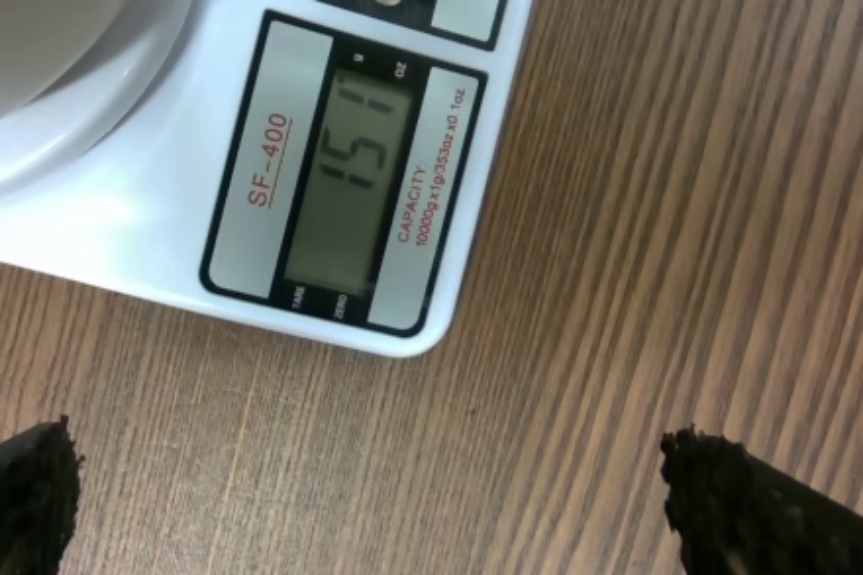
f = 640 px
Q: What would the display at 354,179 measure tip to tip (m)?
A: Probably 0.051 m.
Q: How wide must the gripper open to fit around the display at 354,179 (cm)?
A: About 1.9 cm, judging by the image.
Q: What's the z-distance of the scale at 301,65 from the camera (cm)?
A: About 15.1 cm.
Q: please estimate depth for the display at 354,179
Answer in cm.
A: Looks like 15.4 cm.
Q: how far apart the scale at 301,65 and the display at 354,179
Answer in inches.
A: About 1.2 in apart.
